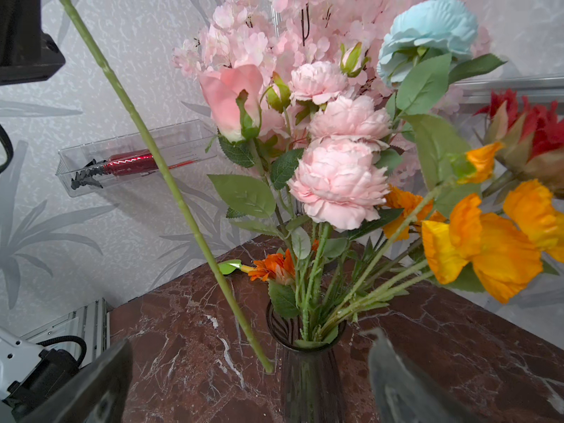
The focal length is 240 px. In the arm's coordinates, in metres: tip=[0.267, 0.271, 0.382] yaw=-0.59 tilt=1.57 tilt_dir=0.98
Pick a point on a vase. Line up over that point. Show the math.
Vase: pixel (306, 377)
Where the gripper would land: below the image
Gap right in the image ≈ 0.032 m
Gap up in the image ≈ 0.121 m
Image right, in the arm's axes = (cos(yaw), sin(yaw)) = (cos(-0.59), sin(-0.59)) = (0.831, -0.556)
Image up, in the arm's axes = (-sin(yaw), cos(yaw)) = (0.556, 0.831)
Move = gap right × image right + gap up × image up = 0.032 × (0.831, -0.556) + 0.121 × (0.556, 0.831) = (0.094, 0.083) m
Goal = tip + move = (0.267, 0.271) + (0.094, 0.083) = (0.361, 0.354) m
Distance to move = √(0.094² + 0.083²) = 0.125 m
Lined up already (within 0.02 m)? 0.125 ≥ 0.02, so no
